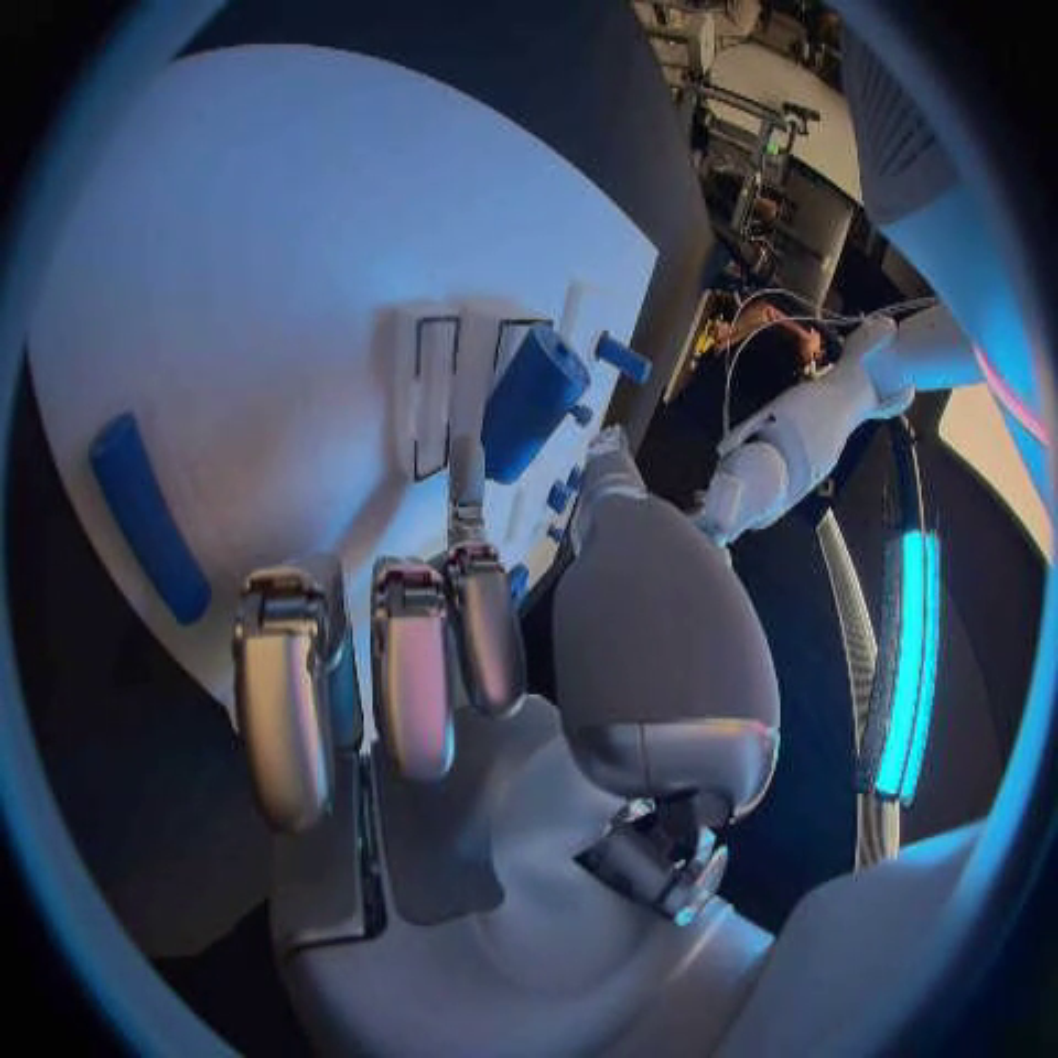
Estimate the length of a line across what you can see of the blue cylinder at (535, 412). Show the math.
Actual size ≈ 2.9 cm
Edge pixels: (497, 390), (558, 425)
Apparent size = sqrt((558 - 497)^2 + (425 - 390)^2) = 70 px
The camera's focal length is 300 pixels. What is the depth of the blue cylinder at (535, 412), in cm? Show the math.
Depth = focal length * actual size / apparent size = 300 * 2.9 / 70 = 12.4 cm
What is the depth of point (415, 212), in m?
0.07
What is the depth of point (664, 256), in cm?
25.9
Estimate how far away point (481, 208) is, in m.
0.09
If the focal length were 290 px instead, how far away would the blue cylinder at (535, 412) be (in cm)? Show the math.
Depth = focal length * actual size / apparent size = 290 * 2.9 / 70 = 12.0 cm
